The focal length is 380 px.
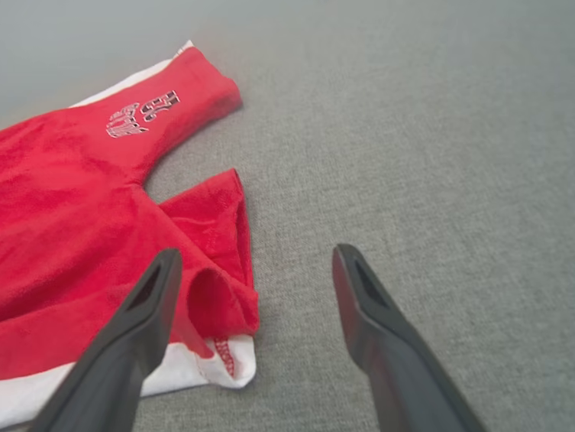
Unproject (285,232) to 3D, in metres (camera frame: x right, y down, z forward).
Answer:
(-0.001, 0.008, 0.184)

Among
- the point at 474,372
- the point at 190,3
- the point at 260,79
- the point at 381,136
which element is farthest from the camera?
the point at 190,3

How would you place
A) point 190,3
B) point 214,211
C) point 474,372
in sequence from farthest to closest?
point 190,3
point 214,211
point 474,372

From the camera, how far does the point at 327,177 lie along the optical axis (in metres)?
0.200

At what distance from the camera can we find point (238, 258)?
6.71 inches

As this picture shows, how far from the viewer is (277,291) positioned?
166mm

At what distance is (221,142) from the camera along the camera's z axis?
241 millimetres

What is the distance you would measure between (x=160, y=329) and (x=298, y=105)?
0.196 meters

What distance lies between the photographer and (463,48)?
0.820ft

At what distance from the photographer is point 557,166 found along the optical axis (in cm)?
17.4

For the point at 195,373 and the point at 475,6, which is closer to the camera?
the point at 195,373

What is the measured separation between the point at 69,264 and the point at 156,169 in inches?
3.23

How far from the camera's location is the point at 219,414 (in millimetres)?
142

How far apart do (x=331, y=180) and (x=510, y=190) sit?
0.078 m

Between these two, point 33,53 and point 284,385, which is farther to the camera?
point 33,53

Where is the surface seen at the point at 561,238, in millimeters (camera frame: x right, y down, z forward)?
(105, 9, 153)

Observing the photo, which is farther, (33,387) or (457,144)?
(457,144)

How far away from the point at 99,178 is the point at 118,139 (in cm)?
3.8

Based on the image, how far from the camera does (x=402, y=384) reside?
2.65 inches

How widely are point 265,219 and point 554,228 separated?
0.398 ft

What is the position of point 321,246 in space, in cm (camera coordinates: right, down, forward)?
(1.5, 1.4, 17.5)

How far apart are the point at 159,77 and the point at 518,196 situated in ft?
0.958

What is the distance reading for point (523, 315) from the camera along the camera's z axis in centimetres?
13.9
